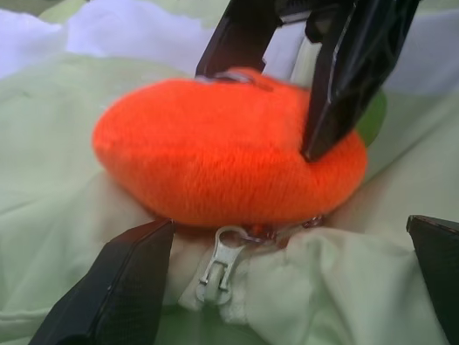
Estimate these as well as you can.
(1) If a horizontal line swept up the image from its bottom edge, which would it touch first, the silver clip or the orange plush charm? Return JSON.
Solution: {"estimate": "the silver clip"}
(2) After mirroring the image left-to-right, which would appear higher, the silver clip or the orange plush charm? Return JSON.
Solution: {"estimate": "the orange plush charm"}
